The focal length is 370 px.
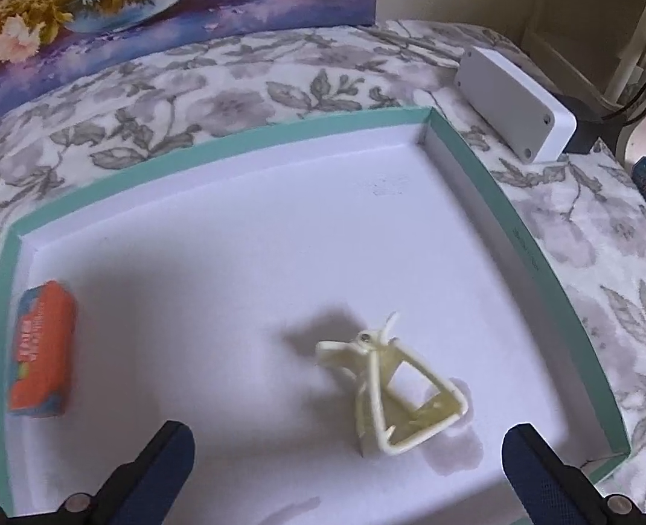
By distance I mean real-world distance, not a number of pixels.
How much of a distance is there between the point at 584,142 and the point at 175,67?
15.11 inches

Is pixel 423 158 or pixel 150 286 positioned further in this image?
pixel 423 158

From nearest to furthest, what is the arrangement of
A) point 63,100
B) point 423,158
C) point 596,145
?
point 423,158 < point 596,145 < point 63,100

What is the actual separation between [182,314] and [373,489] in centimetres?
12.0

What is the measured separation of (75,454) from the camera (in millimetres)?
133

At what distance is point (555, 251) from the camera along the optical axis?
0.20 m

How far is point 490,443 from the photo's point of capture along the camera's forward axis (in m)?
0.14

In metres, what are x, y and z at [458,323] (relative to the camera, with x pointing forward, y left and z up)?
(0.169, -0.065, -0.028)

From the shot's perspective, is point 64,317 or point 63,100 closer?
point 64,317

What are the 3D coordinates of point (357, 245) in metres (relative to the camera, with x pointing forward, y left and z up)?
(0.194, -0.018, 0.009)

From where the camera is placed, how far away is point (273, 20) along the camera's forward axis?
353 mm

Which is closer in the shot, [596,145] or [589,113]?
[589,113]

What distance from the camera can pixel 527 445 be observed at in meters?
0.08

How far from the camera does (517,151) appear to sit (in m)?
0.24

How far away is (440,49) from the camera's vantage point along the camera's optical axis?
0.34 meters

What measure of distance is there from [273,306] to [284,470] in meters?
0.08

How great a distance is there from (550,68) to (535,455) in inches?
20.39

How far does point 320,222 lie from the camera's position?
202mm

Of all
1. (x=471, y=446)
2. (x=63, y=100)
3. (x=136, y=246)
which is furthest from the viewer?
(x=63, y=100)

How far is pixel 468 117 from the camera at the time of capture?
268 mm

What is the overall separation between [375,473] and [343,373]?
46mm

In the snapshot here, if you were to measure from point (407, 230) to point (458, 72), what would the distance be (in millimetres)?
188

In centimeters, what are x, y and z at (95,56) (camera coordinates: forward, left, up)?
(33.6, 27.3, 25.9)
